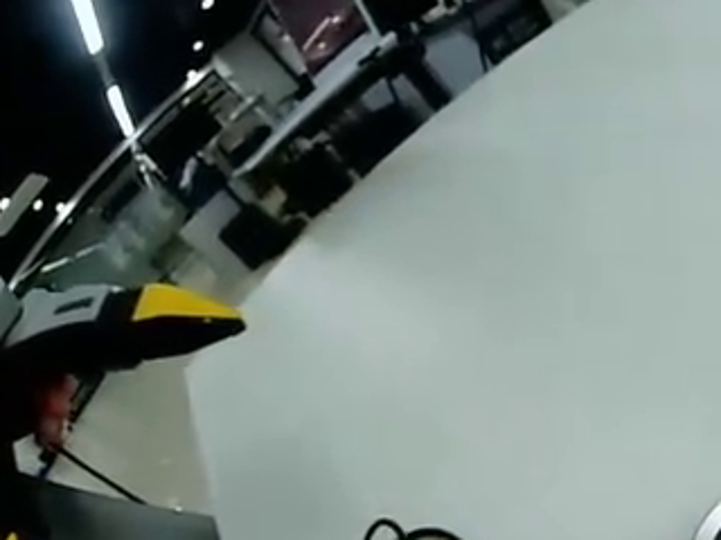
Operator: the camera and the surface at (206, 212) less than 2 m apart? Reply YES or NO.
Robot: NO
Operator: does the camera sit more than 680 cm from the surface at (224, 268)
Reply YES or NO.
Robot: NO
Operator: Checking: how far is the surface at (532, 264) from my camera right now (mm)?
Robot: It's about 216 mm away.
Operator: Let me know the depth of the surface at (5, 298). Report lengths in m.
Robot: The camera is 0.188 m from the surface at (5, 298).
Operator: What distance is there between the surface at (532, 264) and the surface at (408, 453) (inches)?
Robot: Around 4.2 in, point to point.
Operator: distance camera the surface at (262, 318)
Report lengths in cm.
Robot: 42.5 cm.
